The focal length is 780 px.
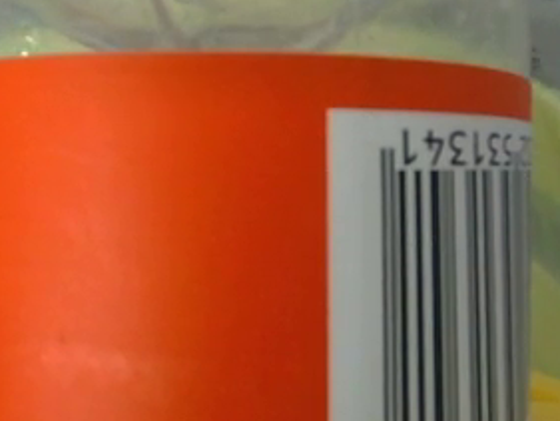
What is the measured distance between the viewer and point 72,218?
0.172ft

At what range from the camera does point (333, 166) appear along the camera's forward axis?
0.054 meters

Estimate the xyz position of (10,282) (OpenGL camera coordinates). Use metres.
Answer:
(-0.019, -0.005, -0.054)

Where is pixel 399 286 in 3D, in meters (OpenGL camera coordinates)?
(0.008, -0.005, -0.056)

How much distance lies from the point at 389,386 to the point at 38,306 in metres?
0.025

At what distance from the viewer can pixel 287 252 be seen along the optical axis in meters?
0.053

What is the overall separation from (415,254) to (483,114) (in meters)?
0.013

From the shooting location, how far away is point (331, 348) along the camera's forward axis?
0.054 meters

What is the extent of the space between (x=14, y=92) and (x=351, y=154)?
0.024m

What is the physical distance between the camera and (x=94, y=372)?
0.172 feet

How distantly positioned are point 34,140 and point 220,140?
1.3cm

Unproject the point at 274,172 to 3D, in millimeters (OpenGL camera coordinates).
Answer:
(0, 3, -53)

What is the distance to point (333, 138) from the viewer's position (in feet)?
0.176

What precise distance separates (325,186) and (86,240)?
17mm

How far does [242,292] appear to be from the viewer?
0.173 ft

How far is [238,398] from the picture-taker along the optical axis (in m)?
0.053

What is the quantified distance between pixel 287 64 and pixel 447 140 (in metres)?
0.014

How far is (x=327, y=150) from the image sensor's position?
54 mm
